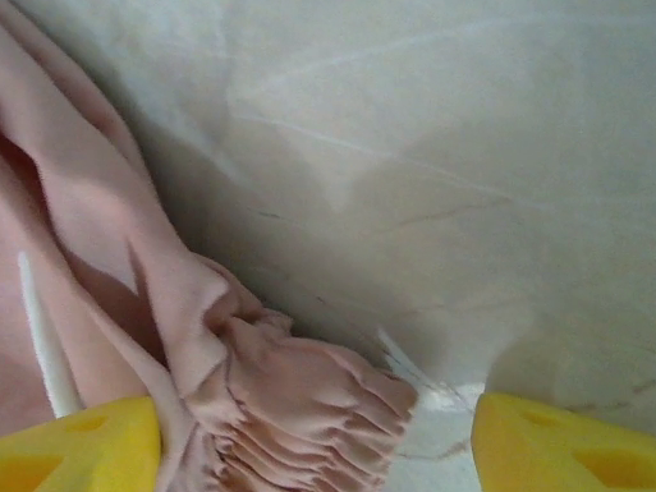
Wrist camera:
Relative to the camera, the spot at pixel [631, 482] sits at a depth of 7.2 cm.
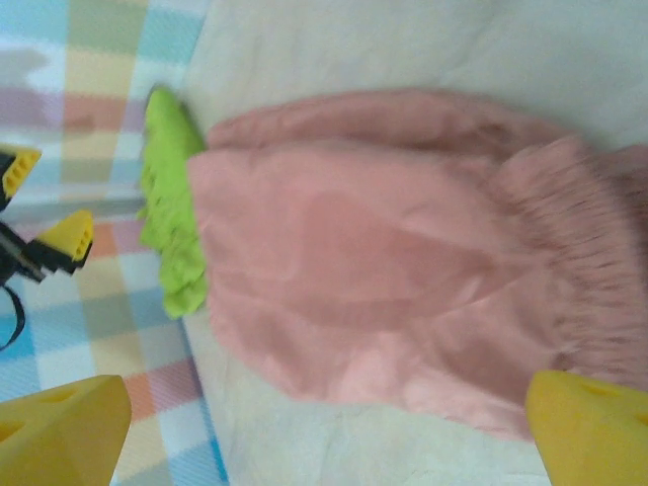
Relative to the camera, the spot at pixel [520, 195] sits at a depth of 16.0 cm.
